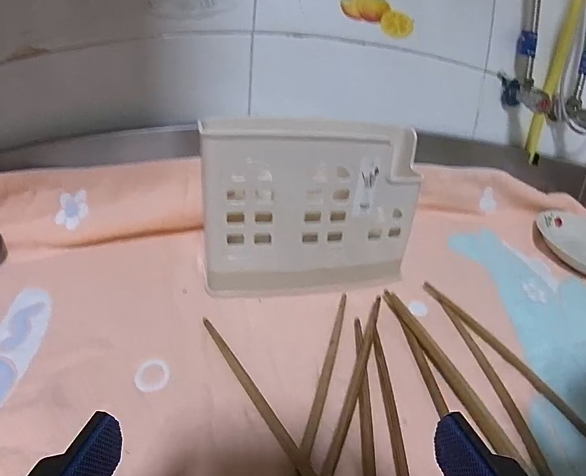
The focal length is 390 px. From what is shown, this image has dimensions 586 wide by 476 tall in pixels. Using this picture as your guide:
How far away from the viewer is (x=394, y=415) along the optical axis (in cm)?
22.7

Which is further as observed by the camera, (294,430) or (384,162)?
(384,162)

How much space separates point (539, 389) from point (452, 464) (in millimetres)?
235

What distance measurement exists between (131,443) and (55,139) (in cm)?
35.1

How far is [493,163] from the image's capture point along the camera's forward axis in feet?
1.75

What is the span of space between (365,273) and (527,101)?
0.37 meters

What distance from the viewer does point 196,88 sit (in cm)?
41.5

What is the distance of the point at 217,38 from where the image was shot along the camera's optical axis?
393 mm

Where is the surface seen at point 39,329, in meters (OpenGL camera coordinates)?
(-0.211, -0.068, -0.271)

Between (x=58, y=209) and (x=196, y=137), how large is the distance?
0.17 metres

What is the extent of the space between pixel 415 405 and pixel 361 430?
46 mm

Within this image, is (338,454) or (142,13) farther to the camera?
(142,13)

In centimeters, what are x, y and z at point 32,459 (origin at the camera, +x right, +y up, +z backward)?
(-15.8, -12.6, -16.9)

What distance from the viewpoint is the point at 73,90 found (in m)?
0.37

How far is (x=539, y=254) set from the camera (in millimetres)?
480

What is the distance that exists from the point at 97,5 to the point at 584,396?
1.983ft

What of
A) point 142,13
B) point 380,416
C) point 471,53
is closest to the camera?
point 380,416

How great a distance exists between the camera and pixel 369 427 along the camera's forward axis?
22.1 cm

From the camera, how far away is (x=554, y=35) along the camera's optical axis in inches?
18.24

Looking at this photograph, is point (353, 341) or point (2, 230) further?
point (2, 230)

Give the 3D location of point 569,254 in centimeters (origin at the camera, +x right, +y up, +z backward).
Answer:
(40.6, -0.5, -47.5)

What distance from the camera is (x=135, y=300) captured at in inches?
12.45

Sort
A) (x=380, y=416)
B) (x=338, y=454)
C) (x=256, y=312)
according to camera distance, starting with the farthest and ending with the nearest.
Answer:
1. (x=256, y=312)
2. (x=380, y=416)
3. (x=338, y=454)
